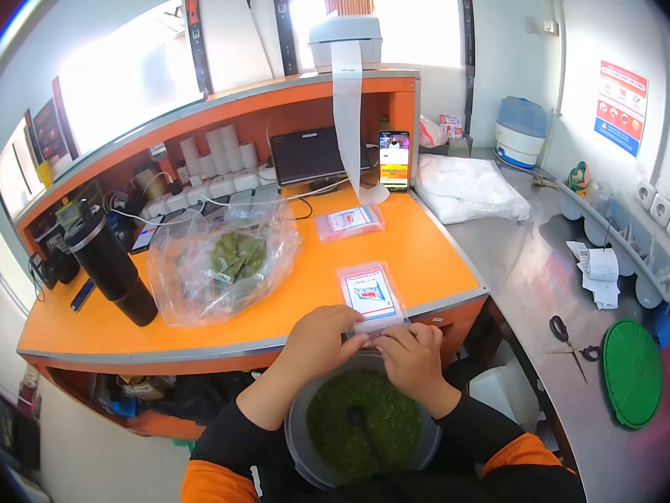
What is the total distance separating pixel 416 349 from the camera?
0.309 meters

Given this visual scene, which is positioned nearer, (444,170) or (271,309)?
(271,309)

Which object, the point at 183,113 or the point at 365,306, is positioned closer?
the point at 365,306

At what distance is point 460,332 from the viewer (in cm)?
46.0

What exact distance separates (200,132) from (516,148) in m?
1.208

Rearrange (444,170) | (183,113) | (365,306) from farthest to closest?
1. (444,170)
2. (183,113)
3. (365,306)

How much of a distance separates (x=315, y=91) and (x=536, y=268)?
634 millimetres

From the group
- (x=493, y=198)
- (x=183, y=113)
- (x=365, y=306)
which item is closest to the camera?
(x=365, y=306)

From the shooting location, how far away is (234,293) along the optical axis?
385 millimetres

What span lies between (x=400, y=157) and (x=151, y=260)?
580mm

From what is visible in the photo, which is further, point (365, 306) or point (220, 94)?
point (220, 94)

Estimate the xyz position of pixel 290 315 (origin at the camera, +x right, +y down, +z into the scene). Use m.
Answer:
(-0.073, 0.105, 0.407)

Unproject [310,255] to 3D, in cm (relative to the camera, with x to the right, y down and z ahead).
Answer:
(-4.7, 0.8, 49.1)

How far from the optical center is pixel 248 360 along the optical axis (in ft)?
1.218

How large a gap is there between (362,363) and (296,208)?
14.93 inches

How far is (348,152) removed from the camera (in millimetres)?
544

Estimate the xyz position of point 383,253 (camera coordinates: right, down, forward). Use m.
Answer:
(0.119, 0.006, 0.633)

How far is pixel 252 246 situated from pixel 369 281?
0.704 ft

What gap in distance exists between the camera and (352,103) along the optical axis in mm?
483

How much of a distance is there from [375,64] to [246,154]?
0.499 metres

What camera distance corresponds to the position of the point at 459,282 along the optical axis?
2.524 ft

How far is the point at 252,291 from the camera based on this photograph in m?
0.394

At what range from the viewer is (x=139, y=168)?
2.239ft
